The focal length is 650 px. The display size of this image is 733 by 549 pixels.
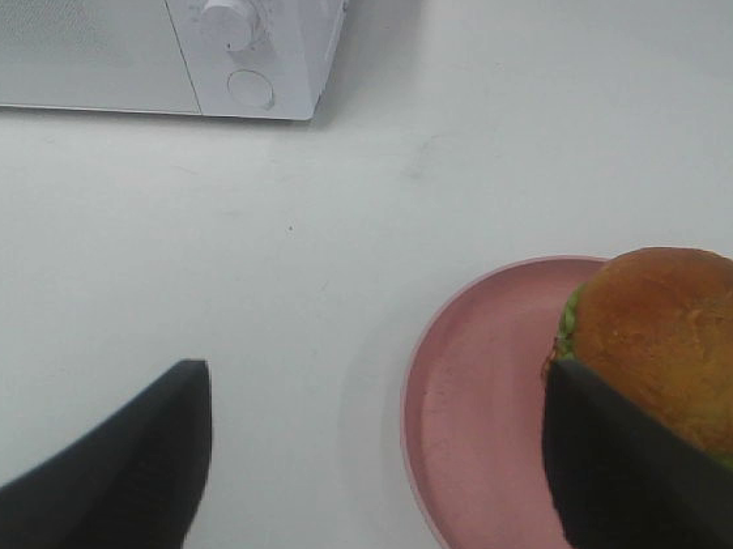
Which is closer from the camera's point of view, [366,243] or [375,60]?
[366,243]

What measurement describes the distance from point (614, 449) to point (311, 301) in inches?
13.51

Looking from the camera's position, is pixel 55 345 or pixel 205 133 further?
pixel 205 133

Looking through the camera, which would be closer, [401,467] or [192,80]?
[401,467]

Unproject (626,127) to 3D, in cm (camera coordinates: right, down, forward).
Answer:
(20.9, -11.9, 51.8)

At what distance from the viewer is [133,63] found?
0.50 metres

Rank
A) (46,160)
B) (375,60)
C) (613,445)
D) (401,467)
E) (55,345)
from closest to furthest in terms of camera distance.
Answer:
(613,445) < (401,467) < (55,345) < (46,160) < (375,60)

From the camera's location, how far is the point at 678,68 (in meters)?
0.56

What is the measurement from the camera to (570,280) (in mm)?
422

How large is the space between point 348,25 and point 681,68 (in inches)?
12.18

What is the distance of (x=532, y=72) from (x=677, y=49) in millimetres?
137

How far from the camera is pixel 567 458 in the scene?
11.1cm

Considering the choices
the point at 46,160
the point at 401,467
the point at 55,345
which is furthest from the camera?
the point at 46,160

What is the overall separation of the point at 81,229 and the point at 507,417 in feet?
1.07

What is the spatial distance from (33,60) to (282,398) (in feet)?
1.12

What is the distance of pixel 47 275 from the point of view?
45.6 centimetres

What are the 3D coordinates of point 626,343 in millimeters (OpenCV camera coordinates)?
(119, 31, 300)

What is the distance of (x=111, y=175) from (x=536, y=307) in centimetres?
33.9

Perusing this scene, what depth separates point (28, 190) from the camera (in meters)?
0.51

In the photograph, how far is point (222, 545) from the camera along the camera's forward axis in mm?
342

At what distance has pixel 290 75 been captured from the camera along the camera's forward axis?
486 mm

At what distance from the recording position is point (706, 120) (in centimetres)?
51.8

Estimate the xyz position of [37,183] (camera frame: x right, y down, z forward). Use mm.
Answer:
(-256, -71, 514)
